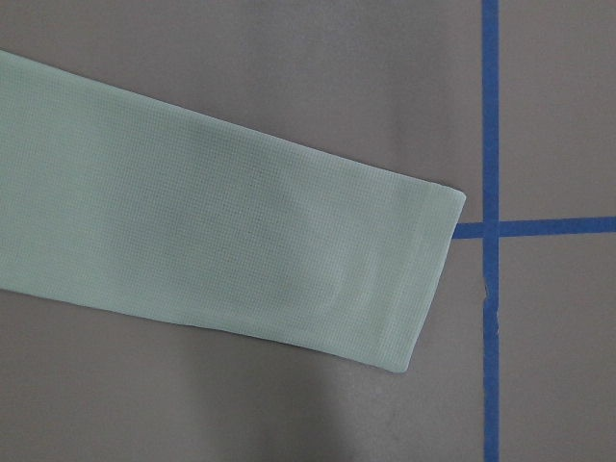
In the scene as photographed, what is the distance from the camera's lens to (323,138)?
0.284 metres

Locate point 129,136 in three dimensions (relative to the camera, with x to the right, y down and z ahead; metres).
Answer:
(-0.117, -0.061, 0.290)

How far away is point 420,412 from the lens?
300mm

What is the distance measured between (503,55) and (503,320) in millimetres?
167

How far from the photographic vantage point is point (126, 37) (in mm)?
284

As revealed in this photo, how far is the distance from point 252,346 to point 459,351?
0.138m

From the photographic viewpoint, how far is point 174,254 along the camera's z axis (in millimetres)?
297

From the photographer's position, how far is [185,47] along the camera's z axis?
28.2 centimetres

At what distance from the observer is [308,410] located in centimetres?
30.5

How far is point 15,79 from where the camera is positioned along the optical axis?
0.291 m

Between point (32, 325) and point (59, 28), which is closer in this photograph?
point (59, 28)

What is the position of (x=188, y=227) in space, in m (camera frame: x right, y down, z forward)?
(-0.080, -0.001, 0.294)

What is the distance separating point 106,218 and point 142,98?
83 millimetres

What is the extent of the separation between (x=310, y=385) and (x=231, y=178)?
0.490 ft

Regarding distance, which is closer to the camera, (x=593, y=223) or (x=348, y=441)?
(x=593, y=223)

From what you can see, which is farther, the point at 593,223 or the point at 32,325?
the point at 32,325

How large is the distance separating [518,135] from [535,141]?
1.2 cm

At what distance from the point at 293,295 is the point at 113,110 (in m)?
0.169

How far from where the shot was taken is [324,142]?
28.4 centimetres

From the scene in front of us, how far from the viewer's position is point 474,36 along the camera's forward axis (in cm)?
27.2

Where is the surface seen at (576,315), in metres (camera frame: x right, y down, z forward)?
(0.173, 0.056, 0.288)
